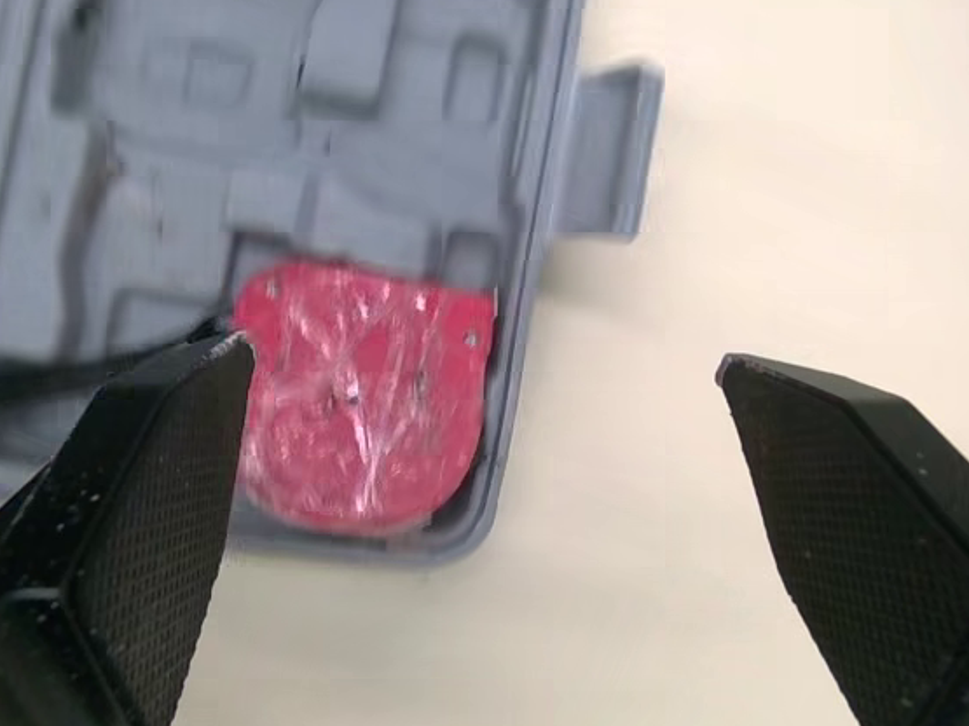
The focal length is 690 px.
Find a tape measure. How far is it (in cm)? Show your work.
Location: (358, 419)
Edges: (336, 531), (370, 273)
Apparent size = sqrt((370 - 336)**2 + (531 - 273)**2) = 260 px
Real size ~ 5.6 cm
Distance = focal length * real size / apparent size = 690 * 5.6 / 260 = 14.9 cm
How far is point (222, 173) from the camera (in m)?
0.159
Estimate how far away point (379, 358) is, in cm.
15.0
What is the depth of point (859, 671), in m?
0.071
